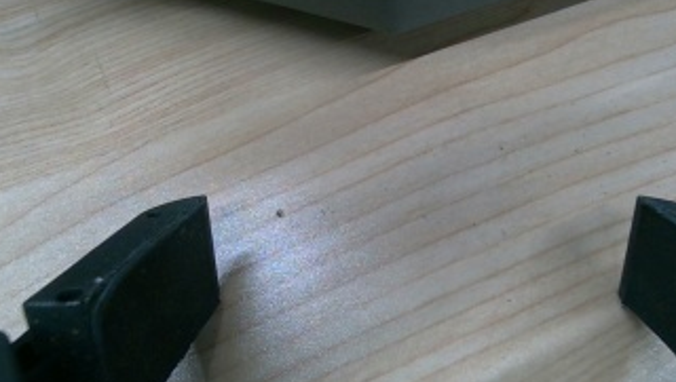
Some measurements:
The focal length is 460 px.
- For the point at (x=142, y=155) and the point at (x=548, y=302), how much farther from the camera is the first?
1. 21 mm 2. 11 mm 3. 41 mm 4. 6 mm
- 1
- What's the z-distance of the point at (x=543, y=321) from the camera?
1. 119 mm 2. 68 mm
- 1
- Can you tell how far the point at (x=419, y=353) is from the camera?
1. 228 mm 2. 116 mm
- 2
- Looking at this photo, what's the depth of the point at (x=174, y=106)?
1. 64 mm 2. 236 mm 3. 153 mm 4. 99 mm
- 3
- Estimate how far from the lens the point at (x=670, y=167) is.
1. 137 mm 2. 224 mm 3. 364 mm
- 1
